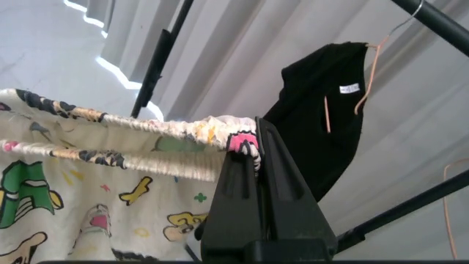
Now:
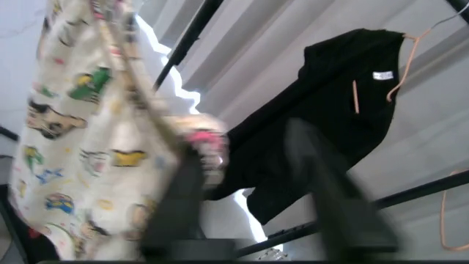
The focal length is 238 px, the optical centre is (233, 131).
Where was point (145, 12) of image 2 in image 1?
[107, 53]
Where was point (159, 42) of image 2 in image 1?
[129, 79]
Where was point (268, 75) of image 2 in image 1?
[242, 95]
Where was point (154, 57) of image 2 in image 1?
[127, 95]
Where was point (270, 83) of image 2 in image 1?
[245, 102]
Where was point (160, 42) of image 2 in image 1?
[130, 80]
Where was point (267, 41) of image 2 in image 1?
[234, 62]
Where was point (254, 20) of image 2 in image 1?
[218, 43]
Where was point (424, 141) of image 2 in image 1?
[407, 133]
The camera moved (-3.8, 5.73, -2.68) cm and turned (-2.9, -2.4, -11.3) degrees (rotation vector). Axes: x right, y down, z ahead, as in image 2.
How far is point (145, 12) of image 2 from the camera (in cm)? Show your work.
In image 1: (107, 53)
Lens distortion: small
Corrected for the turn = (107, 53) rotated by (2.9, 2.4, 11.3) degrees = (136, 19)
Shift in x = 136 − 145 = -9 px, too small to triangulate
Depth by eye ≈ 154.8 cm
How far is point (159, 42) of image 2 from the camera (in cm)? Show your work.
In image 1: (129, 79)
Lens distortion: small
Corrected for the turn = (129, 79) rotated by (2.9, 2.4, 11.3) degrees = (152, 49)
Shift in x = 152 − 159 = -7 px, too small to triangulate
Depth by eye ≈ 154.3 cm
